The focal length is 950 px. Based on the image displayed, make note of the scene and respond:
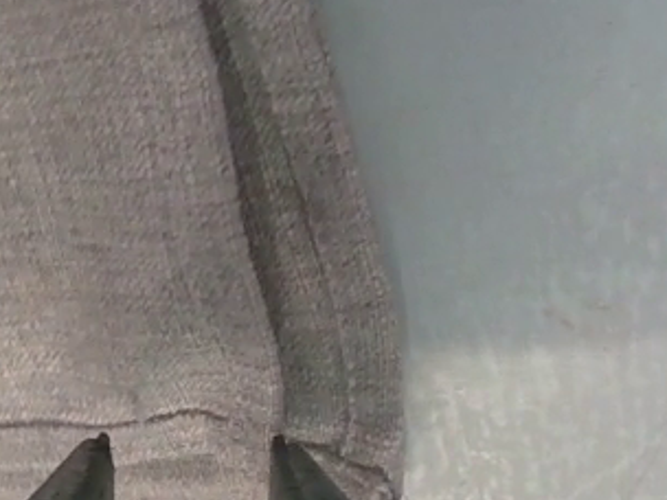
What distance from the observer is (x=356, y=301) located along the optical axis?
141 millimetres

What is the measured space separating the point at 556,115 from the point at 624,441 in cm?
5.7

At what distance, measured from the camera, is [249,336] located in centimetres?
14.5

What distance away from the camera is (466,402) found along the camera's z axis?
0.510ft

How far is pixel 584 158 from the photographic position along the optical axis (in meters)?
0.131

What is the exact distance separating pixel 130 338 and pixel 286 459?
35 mm

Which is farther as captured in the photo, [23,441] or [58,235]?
[23,441]

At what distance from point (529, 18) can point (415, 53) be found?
0.014 m

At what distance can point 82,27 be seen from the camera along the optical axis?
0.124 meters

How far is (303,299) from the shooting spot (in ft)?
0.466

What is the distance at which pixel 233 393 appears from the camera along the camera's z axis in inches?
5.93

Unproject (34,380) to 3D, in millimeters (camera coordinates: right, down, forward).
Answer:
(-53, 23, 159)

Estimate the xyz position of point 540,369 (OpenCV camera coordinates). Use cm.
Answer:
(3.1, 1.9, 15.0)

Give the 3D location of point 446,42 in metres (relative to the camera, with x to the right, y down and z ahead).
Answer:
(0.014, -0.026, 0.126)

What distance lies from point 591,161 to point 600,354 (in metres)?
0.032

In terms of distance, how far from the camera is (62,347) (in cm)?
15.4

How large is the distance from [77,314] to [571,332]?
7.6cm

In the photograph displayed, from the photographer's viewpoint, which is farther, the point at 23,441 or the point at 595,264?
the point at 23,441

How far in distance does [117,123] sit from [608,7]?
0.208ft

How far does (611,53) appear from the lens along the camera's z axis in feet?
0.406
